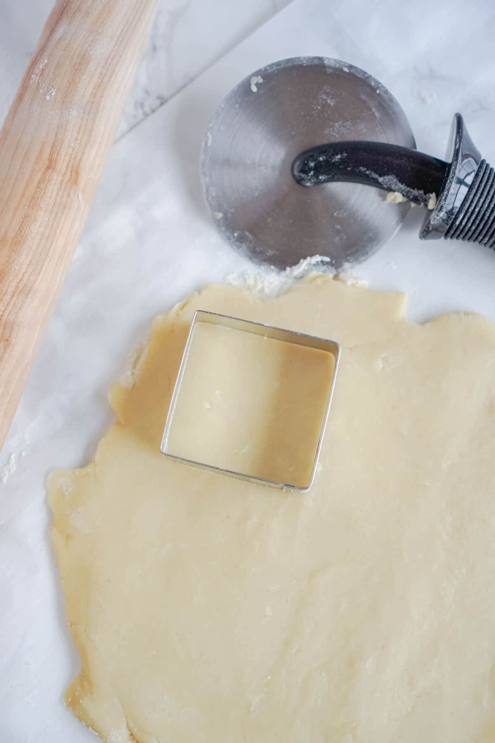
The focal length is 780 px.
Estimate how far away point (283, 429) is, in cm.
35.5
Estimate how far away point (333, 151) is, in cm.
35.4
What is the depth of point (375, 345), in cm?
36.0
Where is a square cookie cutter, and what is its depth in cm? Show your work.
Position in the image: (266, 334)
Opposite edges: (234, 476), (263, 323)
Span in the image = sqrt((263 - 234)^2 + (476 - 323)^2) = 156 px
Actual span: about 7.1 cm
Depth = focal length * actual span / span in the image = 780 * 7.1 / 156 = 35.5 cm
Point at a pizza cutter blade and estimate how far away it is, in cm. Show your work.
Position in the image: (271, 155)
Opposite edges: (280, 267), (320, 57)
Span in the image = sqrt((320 - 280)^2 + (267 - 57)^2) = 214 px
Actual span: about 10.2 cm
Depth = focal length * actual span / span in the image = 780 * 10.2 / 214 = 37.2 cm
